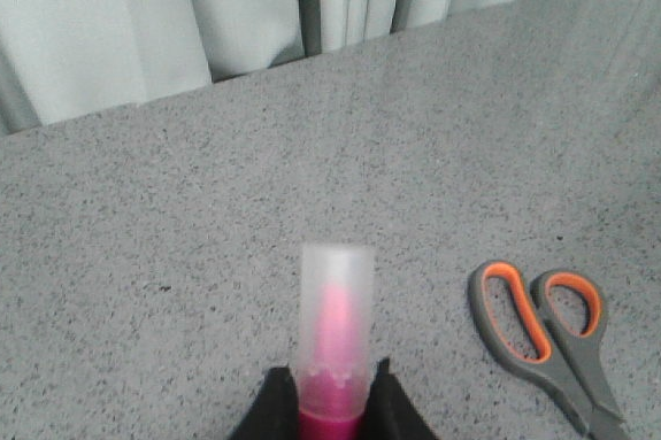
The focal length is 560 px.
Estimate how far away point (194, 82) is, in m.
0.430
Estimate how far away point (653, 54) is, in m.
0.530
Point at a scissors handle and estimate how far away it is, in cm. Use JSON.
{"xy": [546, 370], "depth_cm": 29.2}
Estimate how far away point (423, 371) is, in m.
0.294
